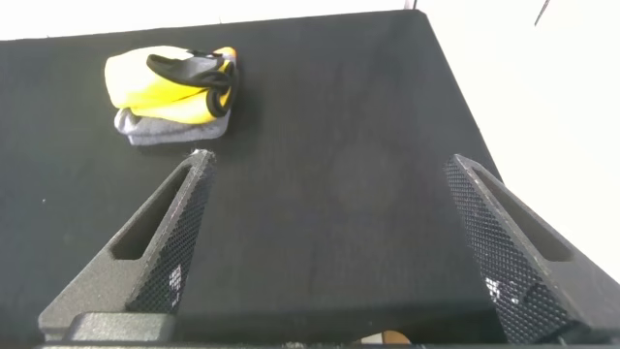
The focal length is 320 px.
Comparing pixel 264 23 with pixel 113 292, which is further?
pixel 264 23

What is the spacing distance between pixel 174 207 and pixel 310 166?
33.8cm

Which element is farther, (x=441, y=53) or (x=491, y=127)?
(x=441, y=53)

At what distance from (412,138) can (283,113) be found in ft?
0.65

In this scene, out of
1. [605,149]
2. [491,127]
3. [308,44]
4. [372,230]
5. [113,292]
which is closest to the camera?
[113,292]

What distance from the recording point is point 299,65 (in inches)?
22.58

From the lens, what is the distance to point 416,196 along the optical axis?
0.39 m

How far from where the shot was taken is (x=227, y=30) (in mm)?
662

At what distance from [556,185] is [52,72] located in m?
0.85

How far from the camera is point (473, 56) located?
0.46 m

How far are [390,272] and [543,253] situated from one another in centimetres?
26.7

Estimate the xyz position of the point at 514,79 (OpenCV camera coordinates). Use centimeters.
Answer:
(24.7, -11.8, 37.1)

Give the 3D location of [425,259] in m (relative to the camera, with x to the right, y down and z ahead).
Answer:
(0.130, 0.090, 0.346)

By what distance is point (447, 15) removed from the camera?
1.782 feet

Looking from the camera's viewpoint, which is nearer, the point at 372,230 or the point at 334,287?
the point at 334,287

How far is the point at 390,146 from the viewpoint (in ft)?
1.46

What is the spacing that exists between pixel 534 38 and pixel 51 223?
61.8 centimetres

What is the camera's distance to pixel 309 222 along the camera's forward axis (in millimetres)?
382

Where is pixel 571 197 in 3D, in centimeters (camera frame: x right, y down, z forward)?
(25.4, 1.9, 30.0)

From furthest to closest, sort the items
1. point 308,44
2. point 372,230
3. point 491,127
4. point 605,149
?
point 308,44 → point 491,127 → point 372,230 → point 605,149

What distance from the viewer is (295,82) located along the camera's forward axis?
544mm

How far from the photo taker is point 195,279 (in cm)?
34.9

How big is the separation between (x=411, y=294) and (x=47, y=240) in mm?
440
